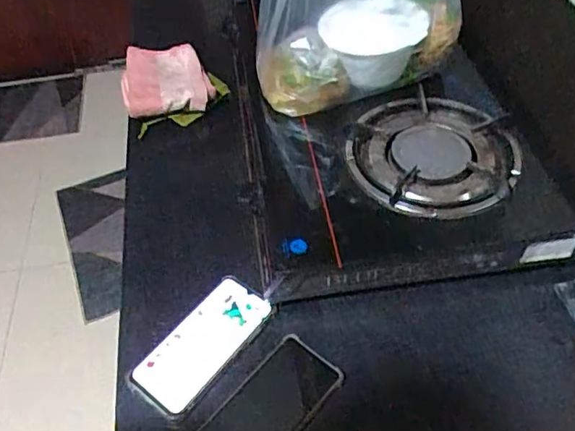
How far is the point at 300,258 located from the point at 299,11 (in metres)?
0.311

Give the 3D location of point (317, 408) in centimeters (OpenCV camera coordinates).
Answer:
(3.0, 19.7, 56.2)

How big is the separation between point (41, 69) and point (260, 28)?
221.4 centimetres

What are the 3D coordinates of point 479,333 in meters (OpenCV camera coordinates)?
(0.218, 0.133, 0.626)

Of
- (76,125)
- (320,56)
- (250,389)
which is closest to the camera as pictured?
(250,389)

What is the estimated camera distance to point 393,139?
689 mm

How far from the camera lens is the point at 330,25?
74.9cm

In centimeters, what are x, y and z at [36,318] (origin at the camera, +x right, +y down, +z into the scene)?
(-75.3, 30.9, 163.3)

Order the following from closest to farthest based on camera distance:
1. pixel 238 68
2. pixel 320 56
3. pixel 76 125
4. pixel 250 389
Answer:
1. pixel 250 389
2. pixel 320 56
3. pixel 238 68
4. pixel 76 125

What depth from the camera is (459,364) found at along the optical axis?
61.3 centimetres

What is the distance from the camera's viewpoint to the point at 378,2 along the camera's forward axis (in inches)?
28.15

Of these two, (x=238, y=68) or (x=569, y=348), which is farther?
(x=238, y=68)

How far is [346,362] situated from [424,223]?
177mm

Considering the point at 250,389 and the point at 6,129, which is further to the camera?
the point at 6,129

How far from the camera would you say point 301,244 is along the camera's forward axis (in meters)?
0.591

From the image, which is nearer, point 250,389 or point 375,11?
point 250,389

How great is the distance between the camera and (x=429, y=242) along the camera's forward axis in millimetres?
584

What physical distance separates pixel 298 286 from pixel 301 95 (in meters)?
0.253

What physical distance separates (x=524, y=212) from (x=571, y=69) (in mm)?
223

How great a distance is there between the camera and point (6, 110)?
2339 millimetres

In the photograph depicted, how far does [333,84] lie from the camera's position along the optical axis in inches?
27.29

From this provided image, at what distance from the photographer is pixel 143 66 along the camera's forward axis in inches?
36.20

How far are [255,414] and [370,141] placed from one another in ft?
1.142
